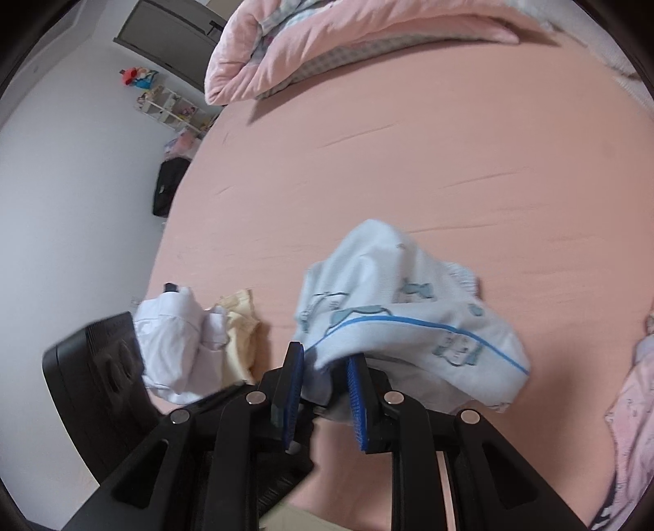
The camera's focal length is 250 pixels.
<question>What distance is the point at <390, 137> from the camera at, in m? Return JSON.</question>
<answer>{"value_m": 0.311}</answer>
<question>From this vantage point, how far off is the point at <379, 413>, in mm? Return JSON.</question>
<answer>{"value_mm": 76}</answer>
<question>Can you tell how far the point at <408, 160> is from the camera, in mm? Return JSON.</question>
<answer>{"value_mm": 283}</answer>
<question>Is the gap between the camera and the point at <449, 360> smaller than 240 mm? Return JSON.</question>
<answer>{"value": true}</answer>
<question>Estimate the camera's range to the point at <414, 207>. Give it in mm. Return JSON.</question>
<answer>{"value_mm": 262}</answer>
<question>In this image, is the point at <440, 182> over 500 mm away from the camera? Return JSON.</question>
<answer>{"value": false}</answer>
